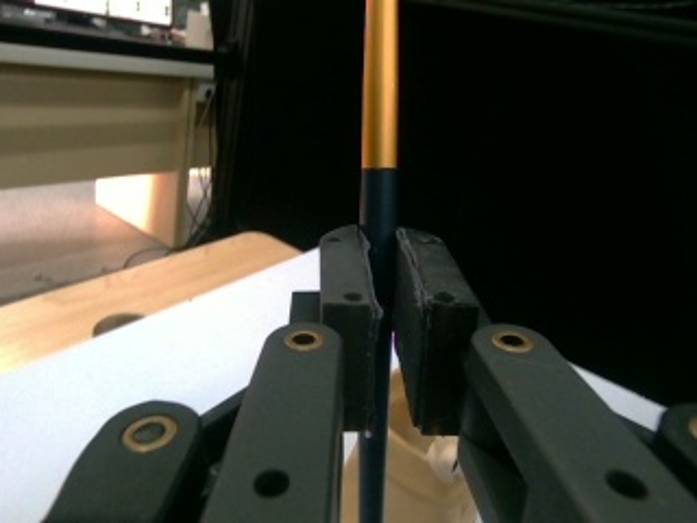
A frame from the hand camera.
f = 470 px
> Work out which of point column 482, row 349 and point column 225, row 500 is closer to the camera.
Point column 225, row 500
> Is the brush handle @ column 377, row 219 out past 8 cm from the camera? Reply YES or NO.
YES
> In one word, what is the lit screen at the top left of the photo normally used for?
Viewing
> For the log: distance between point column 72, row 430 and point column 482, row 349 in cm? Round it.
About 27 cm
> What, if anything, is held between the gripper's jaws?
The gripper is holding a thin upright stick that is dark blue below and gold above.
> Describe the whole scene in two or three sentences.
A dark grey gripper holds a thin, two-coloured stick upright above a white surface, with a beige object partly visible below. A light wooden surface lies to the left, and a desk with a lit screen stands in the background. The area behind the gripper on the right is mostly black.
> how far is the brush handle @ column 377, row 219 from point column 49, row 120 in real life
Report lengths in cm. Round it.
About 155 cm
